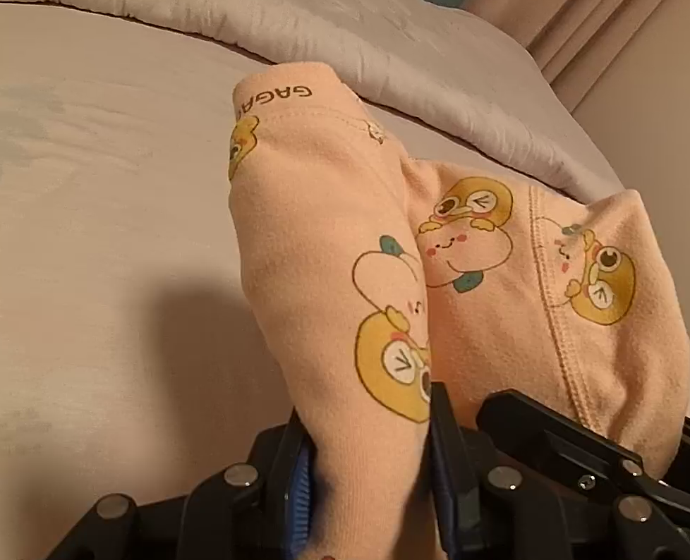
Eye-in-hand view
Are the camera and the bed sheet located at (28, 262) more than 10 cm apart? Return a boolean. true
Depth reading at the small peach garment located at (353, 262) in centimetres? Answer in a sentence. The depth is 10.5 cm.
need distance the spot at pixel (266, 370) to the small peach garment located at (353, 262)
Give it in centimetres. Tell me briefly. 14.7 cm or so.
